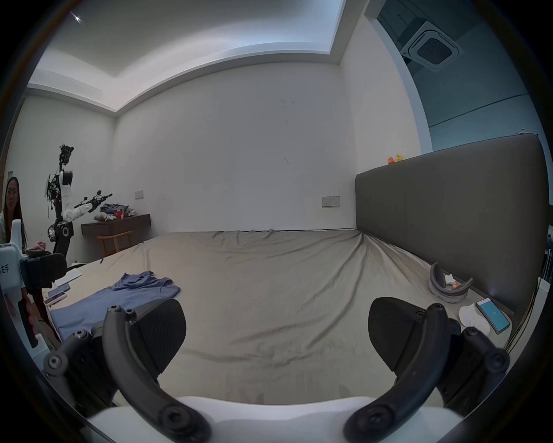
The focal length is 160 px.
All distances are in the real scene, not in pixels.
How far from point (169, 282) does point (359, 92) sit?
1860 millimetres

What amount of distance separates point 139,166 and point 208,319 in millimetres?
2114

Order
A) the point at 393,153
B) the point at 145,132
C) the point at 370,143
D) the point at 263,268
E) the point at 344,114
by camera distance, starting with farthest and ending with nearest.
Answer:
the point at 145,132
the point at 344,114
the point at 370,143
the point at 393,153
the point at 263,268

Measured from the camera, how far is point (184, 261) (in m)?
0.787

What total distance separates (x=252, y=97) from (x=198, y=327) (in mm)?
1827

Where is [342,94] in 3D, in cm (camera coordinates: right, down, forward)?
(67.5, -129.7, 125.6)

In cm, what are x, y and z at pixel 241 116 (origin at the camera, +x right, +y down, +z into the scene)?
(-34.5, -103.7, 137.3)

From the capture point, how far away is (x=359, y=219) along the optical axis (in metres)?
1.334

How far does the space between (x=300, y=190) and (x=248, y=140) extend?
690 millimetres

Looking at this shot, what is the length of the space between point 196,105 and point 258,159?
1.012 meters

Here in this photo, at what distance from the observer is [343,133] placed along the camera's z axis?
1330mm

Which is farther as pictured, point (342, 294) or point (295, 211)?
point (295, 211)

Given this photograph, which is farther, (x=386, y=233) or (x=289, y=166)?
(x=289, y=166)

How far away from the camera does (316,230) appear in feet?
4.850

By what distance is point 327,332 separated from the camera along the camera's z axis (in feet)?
1.025

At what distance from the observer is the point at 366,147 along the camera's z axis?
114.6cm

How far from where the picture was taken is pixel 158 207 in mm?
1552

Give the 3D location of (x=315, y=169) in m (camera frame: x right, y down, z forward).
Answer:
(0.350, -0.473, 1.410)

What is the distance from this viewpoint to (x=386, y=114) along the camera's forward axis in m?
0.770

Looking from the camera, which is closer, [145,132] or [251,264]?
[251,264]

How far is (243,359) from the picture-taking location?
0.822 feet

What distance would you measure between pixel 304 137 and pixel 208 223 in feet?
4.086

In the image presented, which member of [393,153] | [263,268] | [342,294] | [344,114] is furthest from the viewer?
[344,114]
